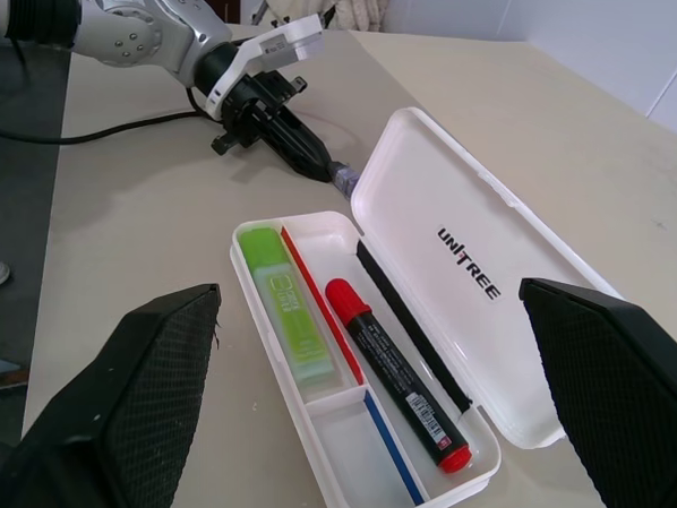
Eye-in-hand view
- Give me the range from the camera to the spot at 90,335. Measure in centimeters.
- Approx. 24.8 centimeters
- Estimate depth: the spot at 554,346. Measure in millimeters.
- Approx. 88 millimeters
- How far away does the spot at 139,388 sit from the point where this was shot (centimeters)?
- Approx. 6.3 centimeters
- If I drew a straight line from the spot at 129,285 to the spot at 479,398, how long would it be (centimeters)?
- Approx. 21.9 centimeters
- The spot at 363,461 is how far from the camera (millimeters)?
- Approx. 217 millimeters
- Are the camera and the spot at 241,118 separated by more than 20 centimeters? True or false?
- True
